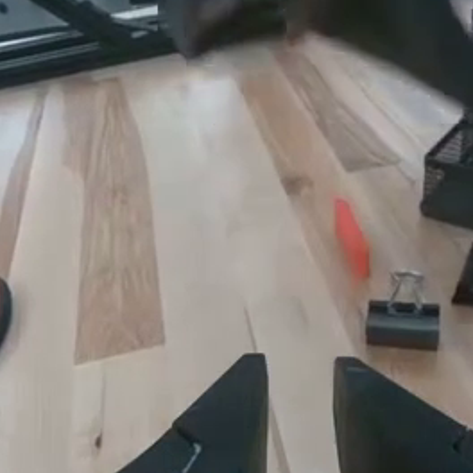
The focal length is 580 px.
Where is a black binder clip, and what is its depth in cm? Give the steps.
Position in the image: (400, 319)
Endpoints: (369, 306), (440, 312)
Apparent span = sqrt((440 - 369)^2 + (312 - 306)^2) = 71 px
True span: about 3.2 cm
Depth = focal length * true span / apparent span = 580 * 3.2 / 71 = 26.1 cm
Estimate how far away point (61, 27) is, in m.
0.623
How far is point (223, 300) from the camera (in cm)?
30.8
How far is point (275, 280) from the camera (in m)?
0.315
